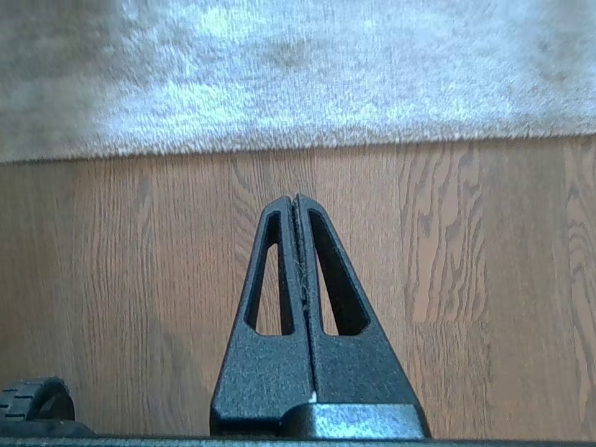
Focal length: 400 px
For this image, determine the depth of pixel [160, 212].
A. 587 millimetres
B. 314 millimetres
A
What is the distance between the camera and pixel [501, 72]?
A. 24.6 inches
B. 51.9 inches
A
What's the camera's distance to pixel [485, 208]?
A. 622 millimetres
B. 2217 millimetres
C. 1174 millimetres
A
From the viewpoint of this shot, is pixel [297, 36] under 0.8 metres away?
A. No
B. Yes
B
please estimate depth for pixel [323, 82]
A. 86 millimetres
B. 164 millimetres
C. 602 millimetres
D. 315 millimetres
C
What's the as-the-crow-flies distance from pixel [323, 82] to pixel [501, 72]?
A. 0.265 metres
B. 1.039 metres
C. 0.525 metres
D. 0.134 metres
A
